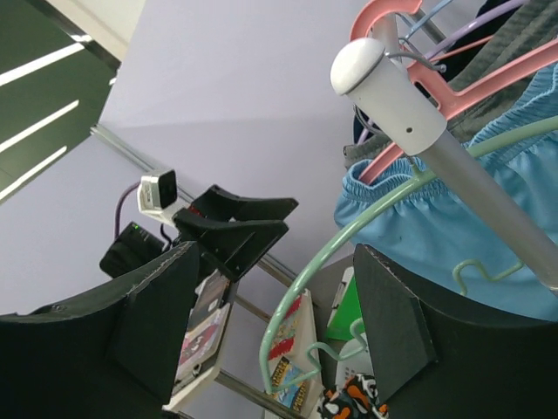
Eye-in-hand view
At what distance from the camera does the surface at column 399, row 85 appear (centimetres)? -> 16.5 cm
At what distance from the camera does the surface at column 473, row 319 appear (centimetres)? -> 6.6 cm
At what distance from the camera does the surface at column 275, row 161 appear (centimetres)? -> 103.5 cm
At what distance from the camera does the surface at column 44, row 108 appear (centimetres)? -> 295.1 cm
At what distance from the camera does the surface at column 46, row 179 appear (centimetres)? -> 99.6 cm
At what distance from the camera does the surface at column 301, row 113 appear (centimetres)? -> 90.7 cm
